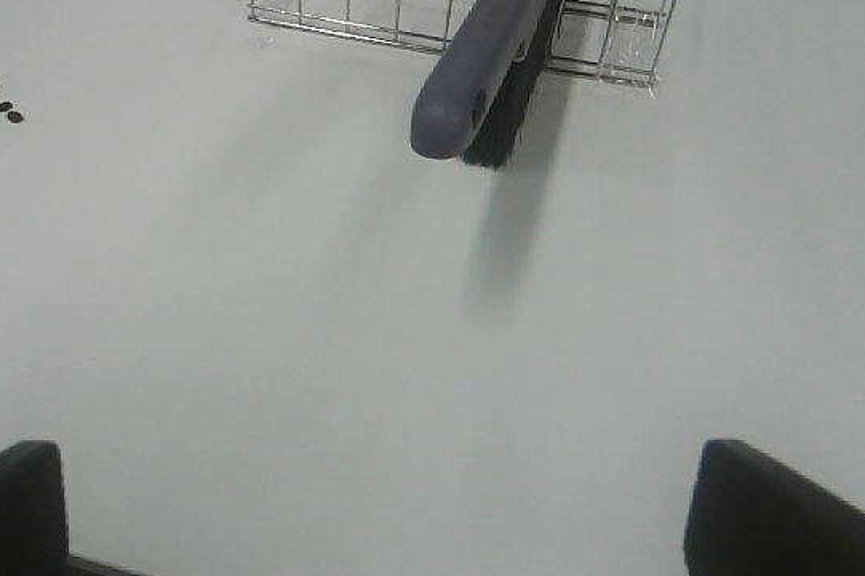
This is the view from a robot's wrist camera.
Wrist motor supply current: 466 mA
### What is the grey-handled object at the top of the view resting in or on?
a metal wire rack or basket

### What move do the gripper fingers need, in their own frame, to reach the brush located at 498,37? Give it in inches. Just the number. Count right and down and forward as positive.
(+2.5, -1.9, +11.5)

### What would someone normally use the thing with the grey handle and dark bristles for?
sweeping up dust or crumbs

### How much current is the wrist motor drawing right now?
466 mA

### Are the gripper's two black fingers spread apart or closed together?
spread apart

